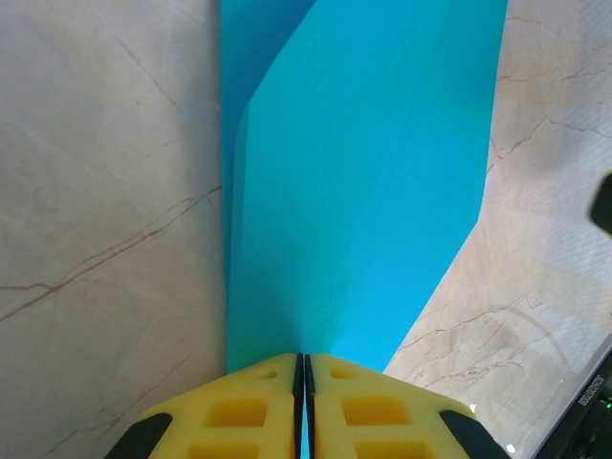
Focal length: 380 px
Out of the paper plane at (363, 191) and the spot at (442, 189), which one is the farther away?

Of the paper plane at (363, 191) and the spot at (442, 189), the more distant from the viewpoint is the spot at (442, 189).

I'd like to know the distance between the spot at (442, 189) and the paper plane at (363, 191).

Straight-line distance, the spot at (442, 189) to the paper plane at (363, 191): 34 mm.

Need the camera-distance difference: the spot at (523, 172) minus the spot at (392, 132).

Along the optical axis, the spot at (523, 172) is offset behind the spot at (392, 132) by 53 mm.

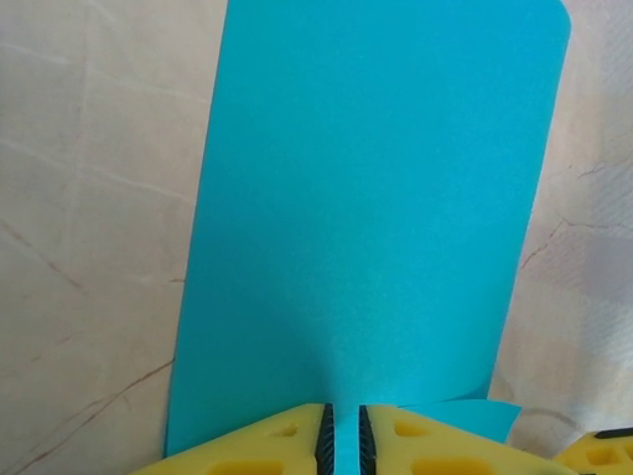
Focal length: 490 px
Out of the paper at (374, 194) and the spot at (120, 442), which one is the farther away?

Of the paper at (374, 194) and the spot at (120, 442), the more distant from the viewpoint is the paper at (374, 194).

I'd like to know the distance between the paper at (374, 194) and the spot at (602, 324).

Straight-line distance, the paper at (374, 194) to the spot at (602, 324): 167 mm.

Need the camera-distance difference: the spot at (602, 324) minus the spot at (264, 375).

Along the optical axis, the spot at (602, 324) is offset behind the spot at (264, 375) by 123 mm.

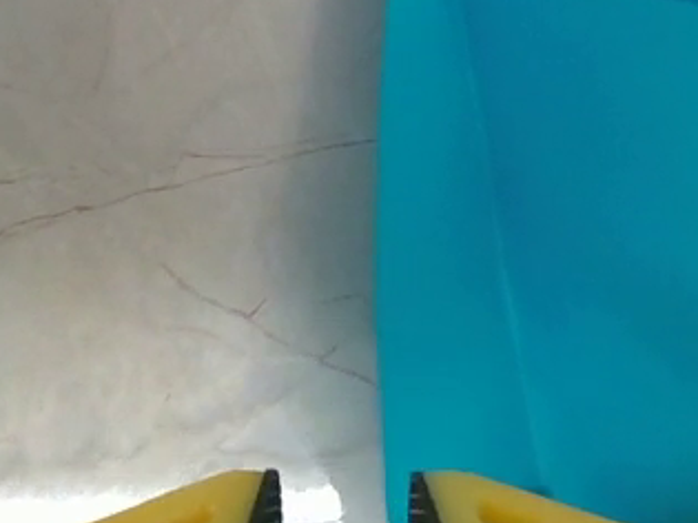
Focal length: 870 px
I'd like to know the distance between the spot at (437, 357) and the spot at (317, 105).

Straight-line distance, the spot at (437, 357) to the spot at (317, 105): 49 mm.

